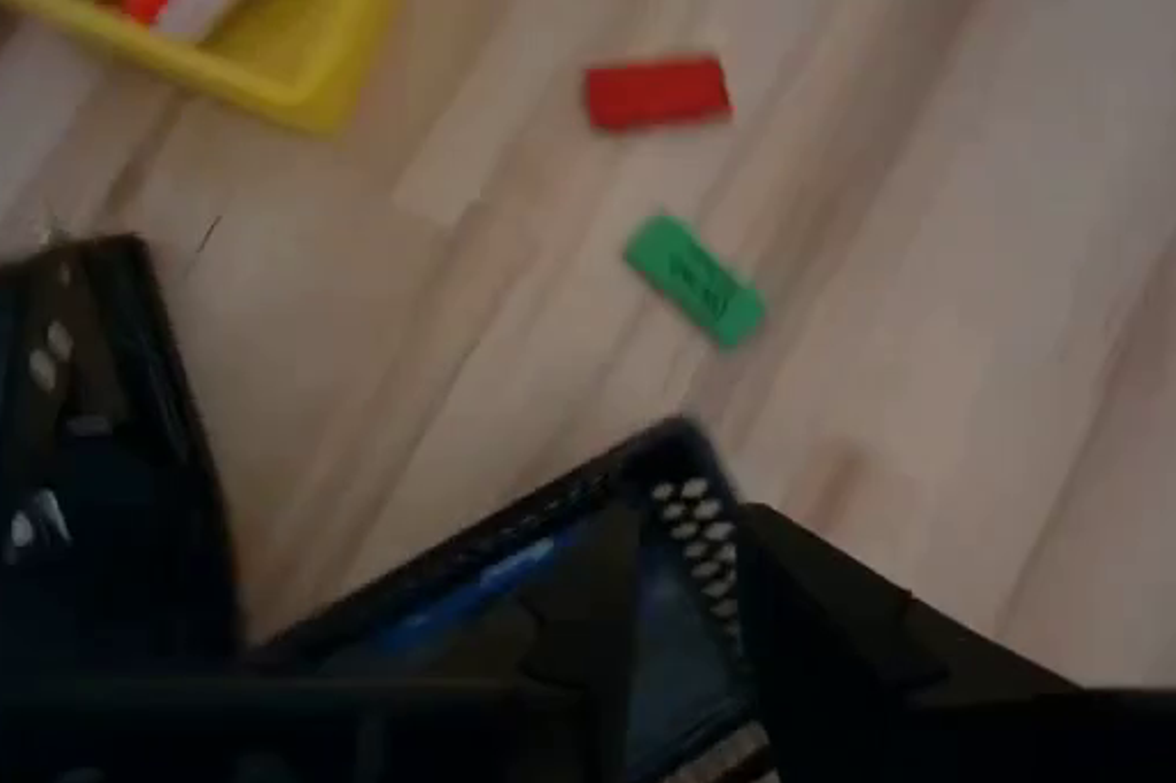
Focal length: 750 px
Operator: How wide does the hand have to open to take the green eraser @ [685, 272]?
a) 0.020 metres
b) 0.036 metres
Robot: a
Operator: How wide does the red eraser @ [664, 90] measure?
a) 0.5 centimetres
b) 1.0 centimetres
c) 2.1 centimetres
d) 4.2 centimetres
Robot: c
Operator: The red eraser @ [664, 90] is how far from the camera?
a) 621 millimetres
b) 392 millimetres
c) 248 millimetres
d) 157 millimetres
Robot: c
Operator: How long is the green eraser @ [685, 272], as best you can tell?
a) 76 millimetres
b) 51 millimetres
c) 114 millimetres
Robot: b
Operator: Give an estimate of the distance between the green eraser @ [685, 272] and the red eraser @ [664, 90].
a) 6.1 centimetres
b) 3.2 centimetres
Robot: a
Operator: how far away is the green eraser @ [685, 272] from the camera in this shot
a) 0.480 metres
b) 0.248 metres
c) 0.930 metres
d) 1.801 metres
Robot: b
